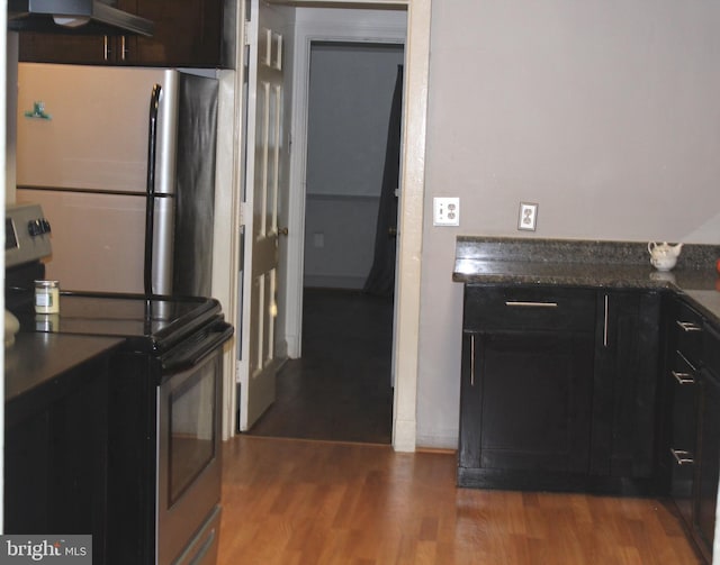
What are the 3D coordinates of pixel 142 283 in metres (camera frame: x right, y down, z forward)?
(-0.96, 0.00, 4.41)

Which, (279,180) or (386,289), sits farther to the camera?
(386,289)

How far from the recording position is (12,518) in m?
2.21

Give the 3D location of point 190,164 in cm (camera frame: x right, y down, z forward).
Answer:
(-78, -54, 457)

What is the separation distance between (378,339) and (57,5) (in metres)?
5.67

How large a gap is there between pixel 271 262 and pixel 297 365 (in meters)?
1.49

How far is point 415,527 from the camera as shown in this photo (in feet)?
12.6

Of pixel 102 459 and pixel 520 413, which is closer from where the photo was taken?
pixel 102 459

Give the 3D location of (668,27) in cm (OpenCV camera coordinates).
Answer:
(139, -115, 450)

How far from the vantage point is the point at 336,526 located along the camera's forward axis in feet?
12.5

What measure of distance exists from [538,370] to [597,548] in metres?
0.80

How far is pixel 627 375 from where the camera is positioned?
4.15 metres

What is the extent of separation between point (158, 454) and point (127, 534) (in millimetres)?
206

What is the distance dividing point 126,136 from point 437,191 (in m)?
1.44

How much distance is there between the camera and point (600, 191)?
462cm

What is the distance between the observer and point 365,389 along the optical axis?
6.07 m

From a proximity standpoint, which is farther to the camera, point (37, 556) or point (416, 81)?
point (416, 81)

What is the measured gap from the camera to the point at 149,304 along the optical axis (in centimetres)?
278

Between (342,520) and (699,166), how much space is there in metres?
2.29

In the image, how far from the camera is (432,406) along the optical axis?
478 centimetres

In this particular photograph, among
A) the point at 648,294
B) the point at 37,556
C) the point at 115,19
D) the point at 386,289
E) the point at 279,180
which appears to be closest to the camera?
the point at 37,556

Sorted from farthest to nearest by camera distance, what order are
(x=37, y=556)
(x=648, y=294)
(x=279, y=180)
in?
1. (x=279, y=180)
2. (x=648, y=294)
3. (x=37, y=556)

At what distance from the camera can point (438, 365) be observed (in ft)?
15.6
